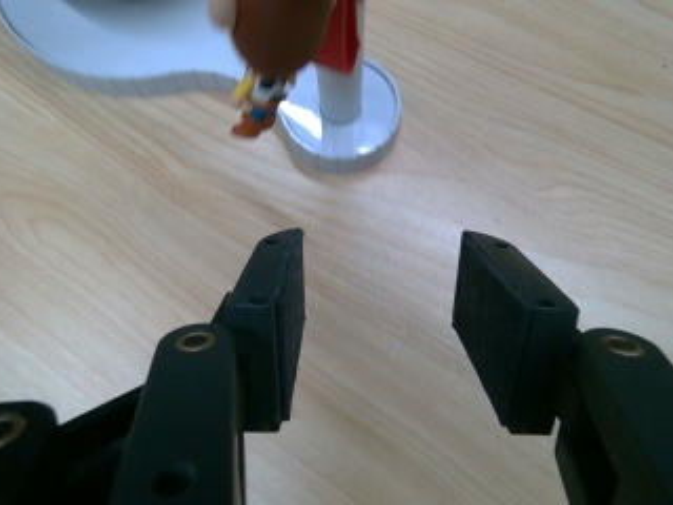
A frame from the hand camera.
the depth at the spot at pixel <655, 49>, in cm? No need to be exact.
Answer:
24 cm
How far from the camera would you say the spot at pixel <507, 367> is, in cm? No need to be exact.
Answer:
8 cm
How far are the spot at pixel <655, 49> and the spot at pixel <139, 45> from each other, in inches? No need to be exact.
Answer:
11 in
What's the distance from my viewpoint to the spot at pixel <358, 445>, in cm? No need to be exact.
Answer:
19 cm
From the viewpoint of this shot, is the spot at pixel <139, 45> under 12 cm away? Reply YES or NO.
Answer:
NO
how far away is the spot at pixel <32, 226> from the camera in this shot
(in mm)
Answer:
218 mm
